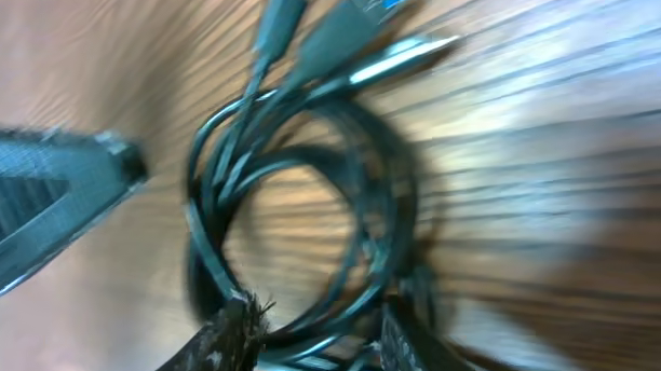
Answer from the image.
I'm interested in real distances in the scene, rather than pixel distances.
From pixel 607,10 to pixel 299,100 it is 8.6 centimetres.
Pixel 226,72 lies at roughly 16.3 centimetres from the camera.
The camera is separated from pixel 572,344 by 8.9 centimetres.
